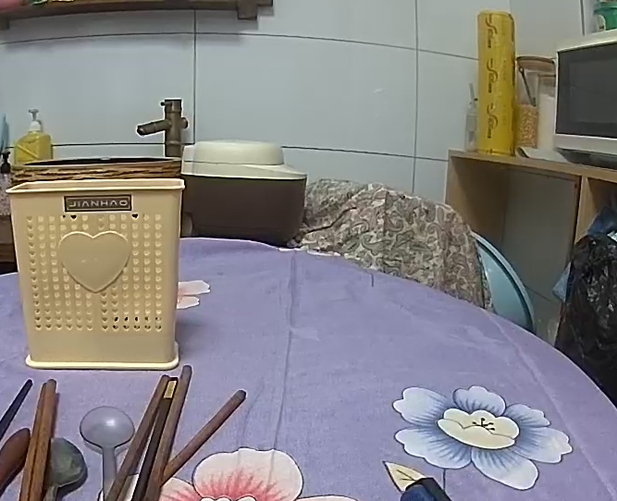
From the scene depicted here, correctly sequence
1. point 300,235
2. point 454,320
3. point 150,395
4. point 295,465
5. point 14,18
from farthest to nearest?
1. point 14,18
2. point 300,235
3. point 454,320
4. point 150,395
5. point 295,465

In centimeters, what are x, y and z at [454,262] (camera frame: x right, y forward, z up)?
(29.3, 111.2, -1.9)

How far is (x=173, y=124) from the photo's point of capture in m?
1.353

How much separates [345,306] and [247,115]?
3.021 ft

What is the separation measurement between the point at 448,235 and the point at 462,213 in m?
0.505

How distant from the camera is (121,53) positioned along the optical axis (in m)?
1.384

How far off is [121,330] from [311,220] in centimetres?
73.7

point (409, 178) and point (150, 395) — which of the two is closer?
point (150, 395)

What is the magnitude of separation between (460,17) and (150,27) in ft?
2.803

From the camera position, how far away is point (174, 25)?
1394mm

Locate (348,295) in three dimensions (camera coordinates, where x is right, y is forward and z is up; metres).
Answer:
(0.050, 0.708, -0.054)

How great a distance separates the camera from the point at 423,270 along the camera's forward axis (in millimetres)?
1098

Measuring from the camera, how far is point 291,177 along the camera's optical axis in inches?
40.68

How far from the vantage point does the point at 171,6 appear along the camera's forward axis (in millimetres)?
1339

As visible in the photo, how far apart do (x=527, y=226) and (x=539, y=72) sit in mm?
411

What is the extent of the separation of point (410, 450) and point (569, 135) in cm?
98.5

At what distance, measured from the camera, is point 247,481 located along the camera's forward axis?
1.043 feet

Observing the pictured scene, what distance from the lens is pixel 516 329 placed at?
2.073ft

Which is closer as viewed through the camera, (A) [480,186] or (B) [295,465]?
(B) [295,465]

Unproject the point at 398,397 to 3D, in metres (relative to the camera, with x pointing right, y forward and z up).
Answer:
(0.076, 0.450, -0.116)

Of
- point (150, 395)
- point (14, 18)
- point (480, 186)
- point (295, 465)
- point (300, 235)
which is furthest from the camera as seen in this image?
point (480, 186)

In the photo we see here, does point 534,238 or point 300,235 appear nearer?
point 300,235

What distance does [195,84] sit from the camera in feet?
4.699
